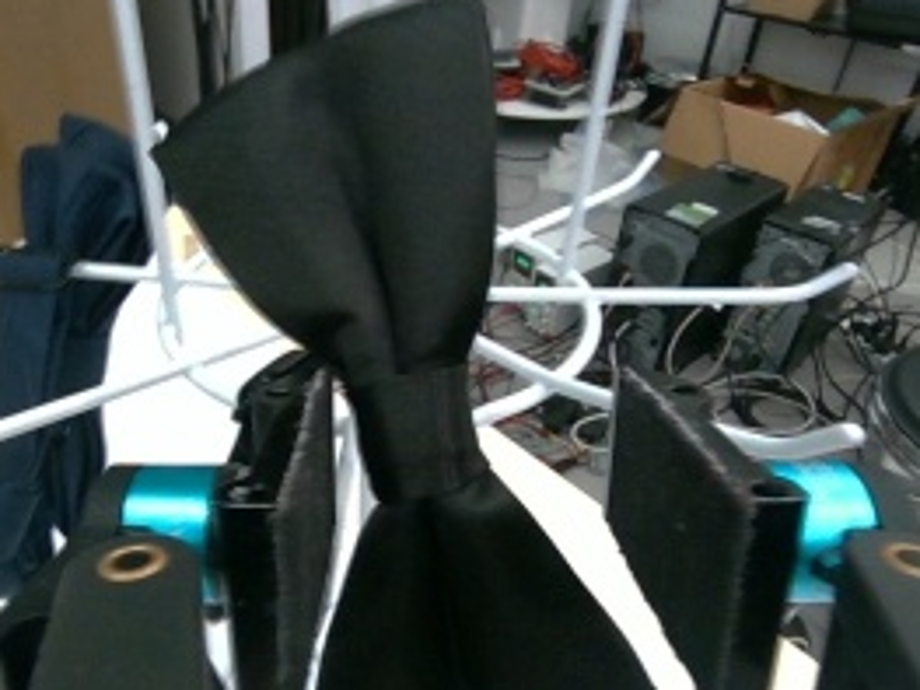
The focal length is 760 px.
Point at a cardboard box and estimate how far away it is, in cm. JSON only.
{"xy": [722, 127], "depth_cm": 232.8}
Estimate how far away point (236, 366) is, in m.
0.500
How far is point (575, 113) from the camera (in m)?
2.733
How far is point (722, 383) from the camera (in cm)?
165.5
